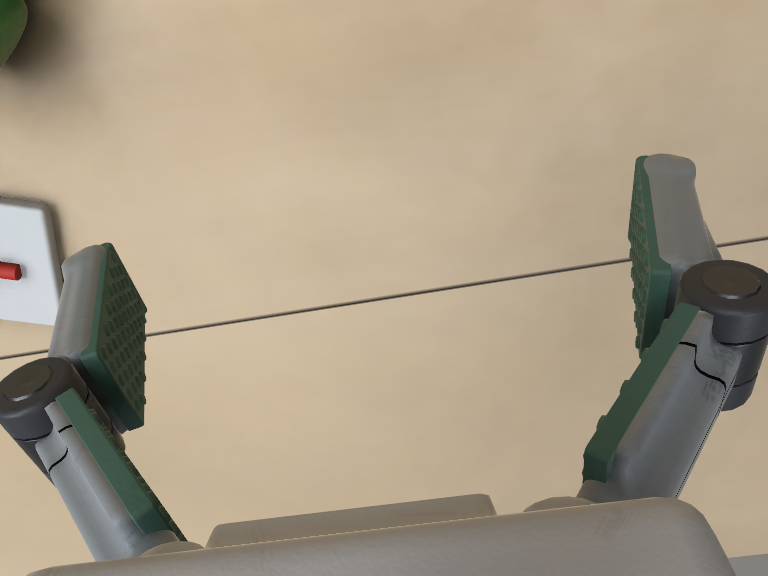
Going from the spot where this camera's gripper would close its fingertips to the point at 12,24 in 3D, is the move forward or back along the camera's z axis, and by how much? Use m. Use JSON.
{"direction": "forward", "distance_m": 0.038}

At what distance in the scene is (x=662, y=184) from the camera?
0.427 ft

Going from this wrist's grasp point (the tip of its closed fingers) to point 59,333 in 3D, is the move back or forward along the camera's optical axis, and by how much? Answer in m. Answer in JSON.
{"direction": "back", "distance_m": 0.033}

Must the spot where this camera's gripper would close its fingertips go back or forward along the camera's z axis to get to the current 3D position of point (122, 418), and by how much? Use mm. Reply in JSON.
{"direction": "back", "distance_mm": 30}

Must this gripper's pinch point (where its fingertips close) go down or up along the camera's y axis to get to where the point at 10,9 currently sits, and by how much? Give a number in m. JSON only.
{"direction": "up", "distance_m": 0.078}

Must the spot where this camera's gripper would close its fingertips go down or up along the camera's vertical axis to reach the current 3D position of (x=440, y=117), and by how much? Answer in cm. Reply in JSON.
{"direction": "up", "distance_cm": 5.8}

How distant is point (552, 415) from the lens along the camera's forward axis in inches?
14.03

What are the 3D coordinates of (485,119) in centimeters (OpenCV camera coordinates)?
(4.3, -7.1, 24.1)

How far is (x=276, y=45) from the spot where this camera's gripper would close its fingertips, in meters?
0.110

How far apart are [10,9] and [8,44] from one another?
2.1cm

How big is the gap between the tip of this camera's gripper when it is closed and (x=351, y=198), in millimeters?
109

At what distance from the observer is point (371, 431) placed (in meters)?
0.361

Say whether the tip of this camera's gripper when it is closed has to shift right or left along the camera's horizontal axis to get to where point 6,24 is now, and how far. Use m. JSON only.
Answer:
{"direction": "left", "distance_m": 0.123}

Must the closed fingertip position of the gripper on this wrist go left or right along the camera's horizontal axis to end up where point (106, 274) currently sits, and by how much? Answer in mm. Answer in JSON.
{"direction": "left", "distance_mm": 66}

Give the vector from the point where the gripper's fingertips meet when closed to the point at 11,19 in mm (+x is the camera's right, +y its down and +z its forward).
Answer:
(-122, -77, 35)

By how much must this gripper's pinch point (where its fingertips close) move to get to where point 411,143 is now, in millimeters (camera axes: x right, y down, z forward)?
(15, -49, 89)

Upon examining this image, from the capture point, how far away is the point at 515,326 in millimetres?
311

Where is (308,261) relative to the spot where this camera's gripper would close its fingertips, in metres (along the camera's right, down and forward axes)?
(-0.034, 0.001, 0.125)
